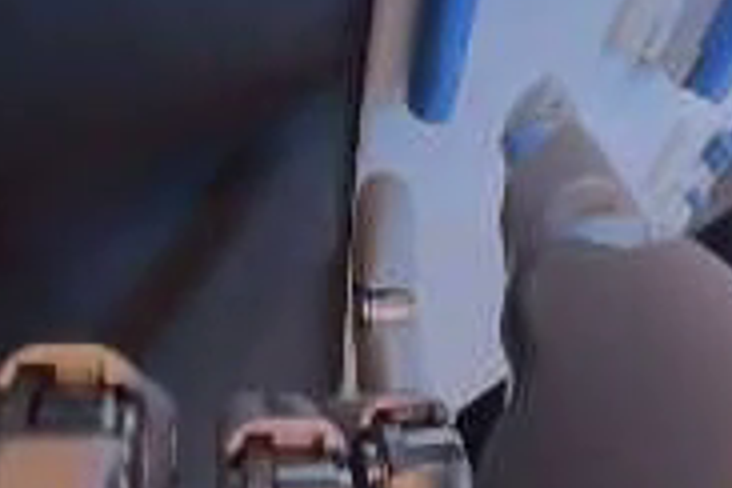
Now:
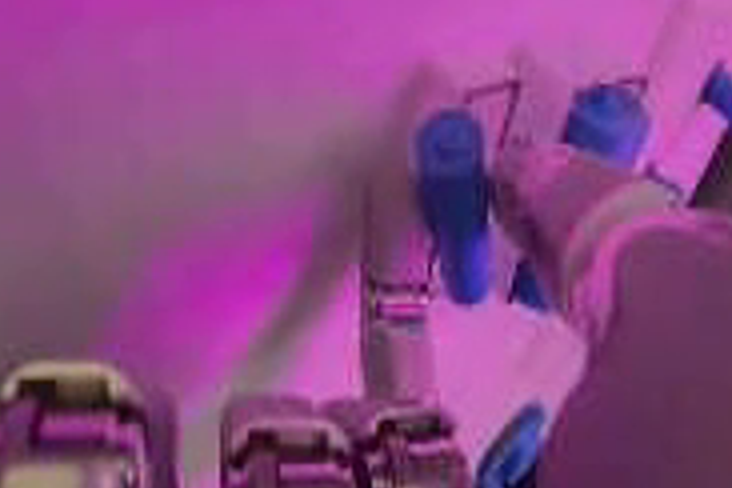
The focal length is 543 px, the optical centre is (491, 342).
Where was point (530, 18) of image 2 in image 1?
out of view
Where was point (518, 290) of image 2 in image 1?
[693, 69]
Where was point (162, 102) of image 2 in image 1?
out of view
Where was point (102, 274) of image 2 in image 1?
out of view
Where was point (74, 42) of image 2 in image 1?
out of view
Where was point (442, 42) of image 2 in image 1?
out of view
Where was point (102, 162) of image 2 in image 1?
out of view
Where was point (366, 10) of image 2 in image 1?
out of view
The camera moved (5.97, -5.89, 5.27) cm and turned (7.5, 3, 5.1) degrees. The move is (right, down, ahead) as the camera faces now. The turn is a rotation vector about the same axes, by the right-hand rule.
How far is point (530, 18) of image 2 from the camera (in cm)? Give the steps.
In image 1: out of view, so can't triangulate
Estimated depth ≈ 13.2 cm
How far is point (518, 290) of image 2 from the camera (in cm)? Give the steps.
In image 1: (693, 69)
Lens distortion: too large to triangulate
Estimated depth ≈ 17.7 cm
